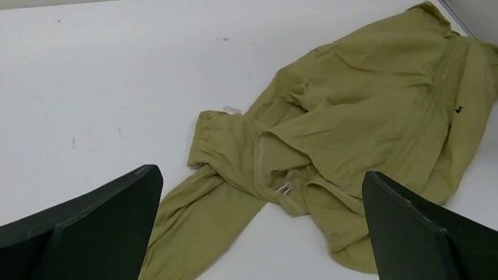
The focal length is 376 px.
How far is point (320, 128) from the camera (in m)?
0.550
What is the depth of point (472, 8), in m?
0.873
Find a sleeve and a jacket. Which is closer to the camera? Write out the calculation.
Sleeve: pixel (194, 226), depth ≈ 48.0 cm
Jacket: pixel (380, 102), depth ≈ 61.5 cm
Compare the depths: 48.0 < 61.5
Closer to the camera: sleeve
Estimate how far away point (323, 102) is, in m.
0.580
